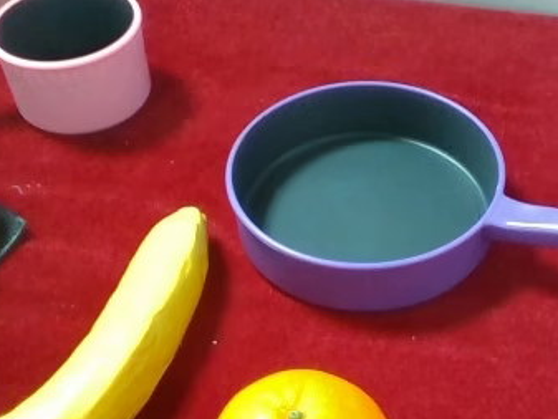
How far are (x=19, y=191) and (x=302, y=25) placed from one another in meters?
0.226

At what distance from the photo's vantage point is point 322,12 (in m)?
0.697

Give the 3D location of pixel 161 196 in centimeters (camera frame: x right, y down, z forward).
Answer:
(-6.6, -0.7, 57.0)

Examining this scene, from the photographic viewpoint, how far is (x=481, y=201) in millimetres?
534

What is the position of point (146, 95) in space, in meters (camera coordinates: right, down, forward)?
(-0.082, -0.071, 0.632)

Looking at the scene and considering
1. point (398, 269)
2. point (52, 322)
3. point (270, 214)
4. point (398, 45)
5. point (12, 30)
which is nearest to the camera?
point (398, 269)

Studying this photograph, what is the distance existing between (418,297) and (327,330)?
1.89 inches

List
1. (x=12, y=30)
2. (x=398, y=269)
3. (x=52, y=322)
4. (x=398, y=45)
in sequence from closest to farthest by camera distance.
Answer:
1. (x=398, y=269)
2. (x=52, y=322)
3. (x=12, y=30)
4. (x=398, y=45)

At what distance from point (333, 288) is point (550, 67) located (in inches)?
9.65

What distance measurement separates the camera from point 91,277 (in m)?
0.527

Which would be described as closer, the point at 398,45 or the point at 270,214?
the point at 270,214

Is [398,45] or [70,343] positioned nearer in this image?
[70,343]

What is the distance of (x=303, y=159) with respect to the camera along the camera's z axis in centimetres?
57.9

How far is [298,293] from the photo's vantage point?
50.1cm

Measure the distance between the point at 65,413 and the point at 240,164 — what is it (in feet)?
0.573

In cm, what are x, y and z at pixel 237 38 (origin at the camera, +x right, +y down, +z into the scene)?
(-2.8, -11.5, 68.0)

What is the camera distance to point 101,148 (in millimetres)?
604

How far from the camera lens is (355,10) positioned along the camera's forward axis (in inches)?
27.40

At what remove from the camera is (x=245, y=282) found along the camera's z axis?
51.8cm

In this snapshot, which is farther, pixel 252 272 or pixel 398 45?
pixel 398 45

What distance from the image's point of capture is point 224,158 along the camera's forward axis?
1.938ft

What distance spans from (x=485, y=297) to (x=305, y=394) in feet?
0.510

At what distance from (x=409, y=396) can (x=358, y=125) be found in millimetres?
189
